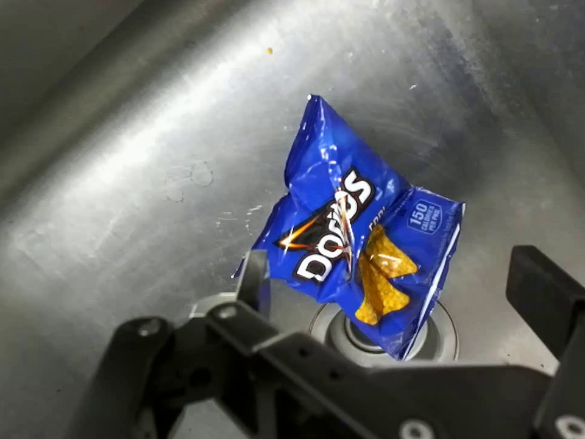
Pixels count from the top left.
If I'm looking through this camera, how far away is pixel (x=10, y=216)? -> About 31.1 centimeters.
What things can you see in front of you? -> Doritos bag, metal sink, drain, black gripper
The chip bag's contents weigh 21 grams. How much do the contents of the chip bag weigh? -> The contents of the chip bag weigh 21 grams.
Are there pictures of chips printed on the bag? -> Yes
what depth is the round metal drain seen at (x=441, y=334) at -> About 33.7 centimeters.
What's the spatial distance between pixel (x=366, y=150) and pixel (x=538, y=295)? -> About 14.1 centimeters.
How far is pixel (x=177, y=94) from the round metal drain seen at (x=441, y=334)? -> About 25.6 centimeters.
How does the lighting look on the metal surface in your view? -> Bright light reflects off the metal on the left, while the corners are darker.
